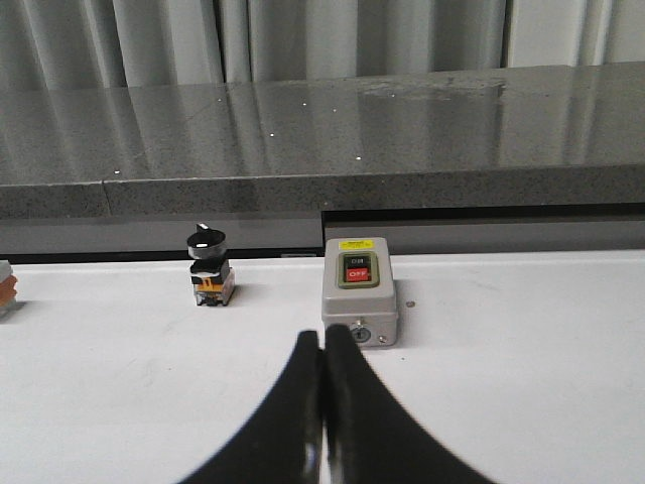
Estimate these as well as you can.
Straight-line distance, the point at (543,158) to the point at (371,396), in mm? Just the number.
470

Straight-line distance, the point at (422,361) to the point at (199,43), in mm? Just the number.
884

Straight-line distance, the point at (501,334) to the point at (338,35), in mm? Just the number.
823

the depth at the point at (543,158), in mm? Just the number.
490

